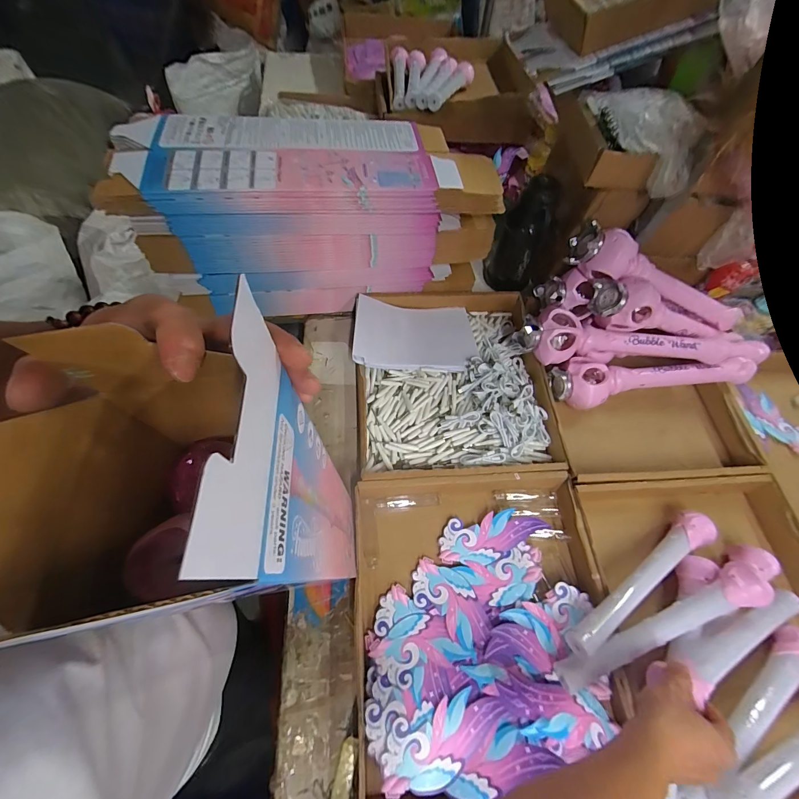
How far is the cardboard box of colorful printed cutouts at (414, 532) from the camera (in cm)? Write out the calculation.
Edge pixels: (361, 480), (361, 736)
Actual span ~ 35.3 cm
Apparent span = 736 - 480 = 256 px
Focal length ~ 350 px
Depth = focal length * actual span / apparent span = 350 * 35.3 / 256 = 48.3 cm
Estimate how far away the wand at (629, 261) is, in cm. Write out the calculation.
Edge pixels: (569, 241), (740, 312)
Actual span ~ 34.3 cm
Apparent span = sqrt((740 - 569)**2 + (312 - 241)**2) = 185 px
Depth = focal length * actual span / apparent span = 350 * 34.3 / 185 = 64.9 cm
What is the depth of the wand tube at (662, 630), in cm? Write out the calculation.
Edge pixels: (555, 673), (762, 578)
Actual span ~ 30.3 cm
Apparent span = sqrt((762 - 555)**2 + (673 - 578)**2) = 228 px
Depth = focal length * actual span / apparent span = 350 * 30.3 / 228 = 46.5 cm
